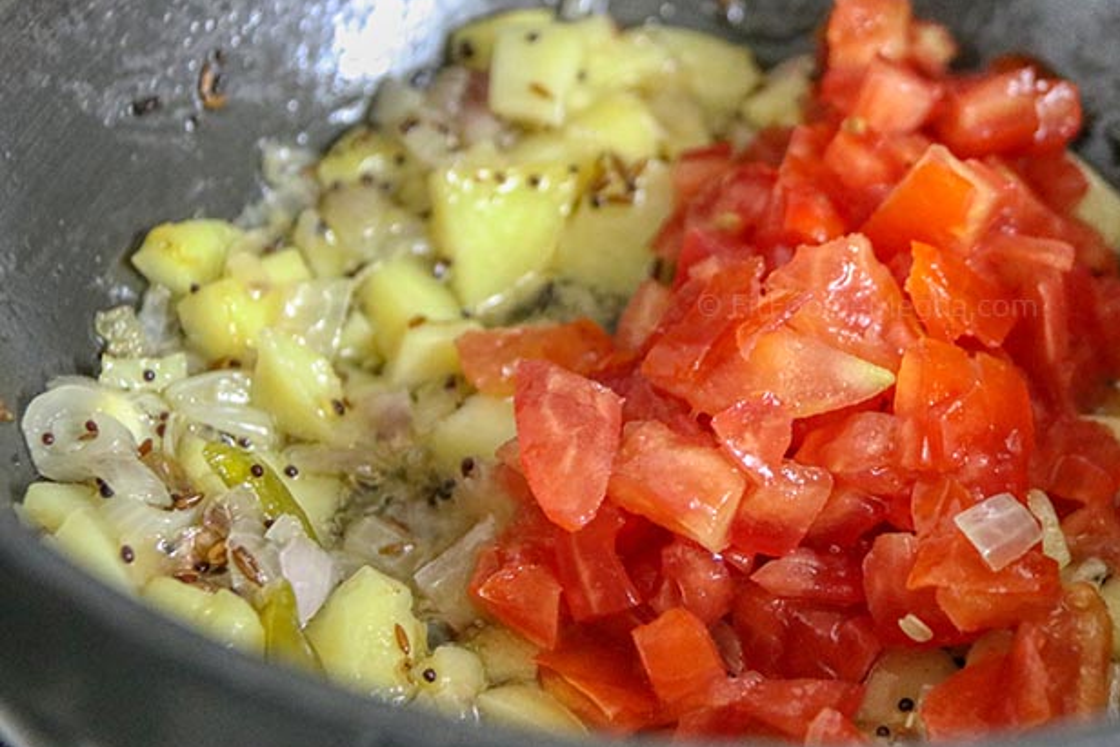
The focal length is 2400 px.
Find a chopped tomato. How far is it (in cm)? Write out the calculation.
Location: (566, 440)
Edges: (553, 364), (579, 527)
Size in the image = sqrt((579 - 553)^2 + (527 - 364)^2) = 165 px
True size ≈ 1.9 cm
Depth = focal length * true size / size in the image = 2400 * 1.9 / 165 = 27.6 cm
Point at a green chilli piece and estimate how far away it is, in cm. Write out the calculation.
Location: (257, 480)
Edges: (208, 444), (317, 535)
Size in the image = sqrt((317 - 208)^2 + (535 - 444)^2) = 142 px
True size ≈ 1.7 cm
Depth = focal length * true size / size in the image = 2400 * 1.7 / 142 = 28.7 cm
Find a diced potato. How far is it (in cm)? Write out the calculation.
Location: (499, 226)
Edges: (457, 295), (540, 164)
Size in the image = sqrt((540 - 457)^2 + (295 - 164)^2) = 155 px
True size ≈ 2.1 cm
Depth = focal length * true size / size in the image = 2400 * 2.1 / 155 = 32.5 cm
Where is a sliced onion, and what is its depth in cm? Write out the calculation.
Location: (453, 575)
Edges: (439, 613), (479, 522)
Size in the image = sqrt((479 - 439)^2 + (613 - 522)^2) = 99 px
True size ≈ 1.2 cm
Depth = focal length * true size / size in the image = 2400 * 1.2 / 99 = 29.1 cm
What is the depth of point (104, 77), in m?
0.309
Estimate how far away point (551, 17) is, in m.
0.351
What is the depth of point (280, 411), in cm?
30.6
